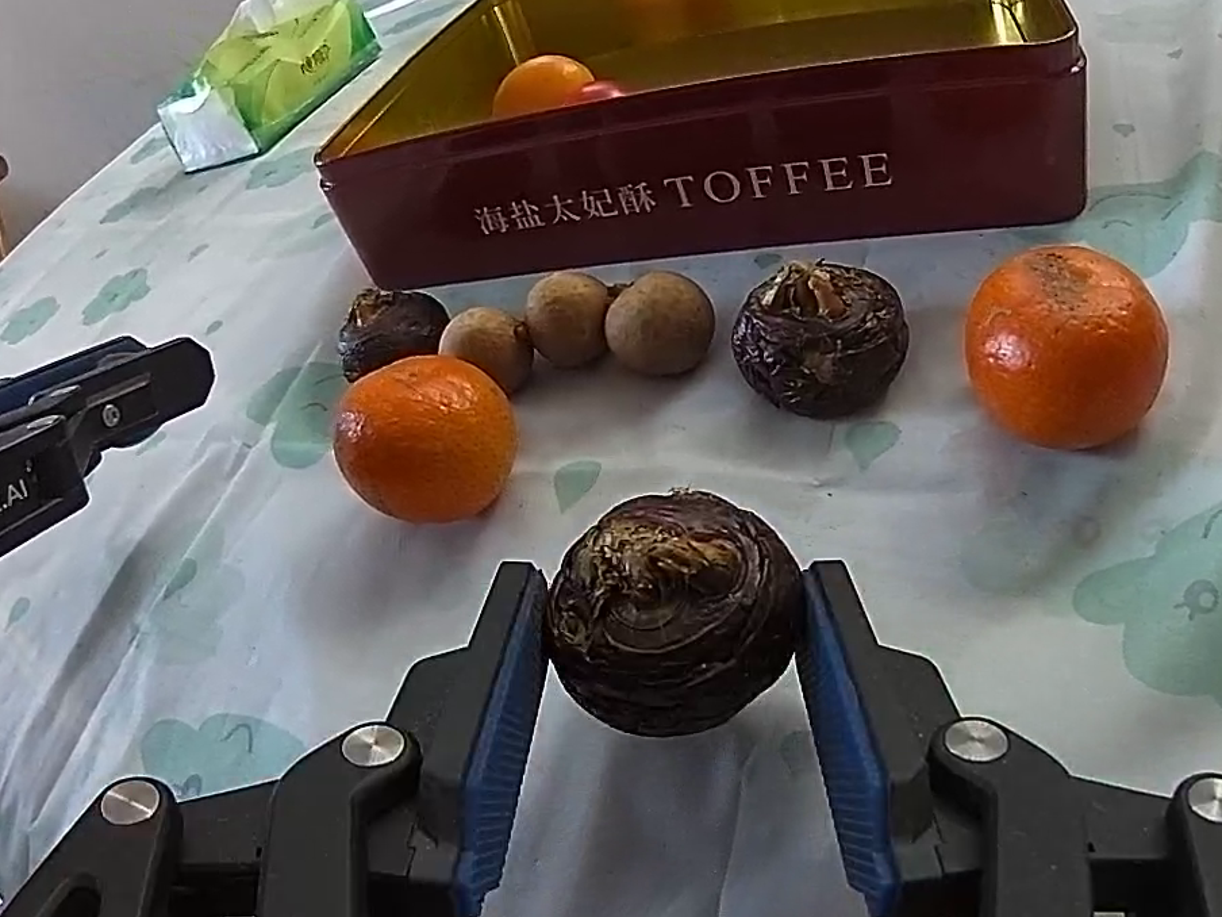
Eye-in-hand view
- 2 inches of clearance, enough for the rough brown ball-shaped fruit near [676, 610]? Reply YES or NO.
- YES
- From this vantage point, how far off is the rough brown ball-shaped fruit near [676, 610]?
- roughly 4.2 inches
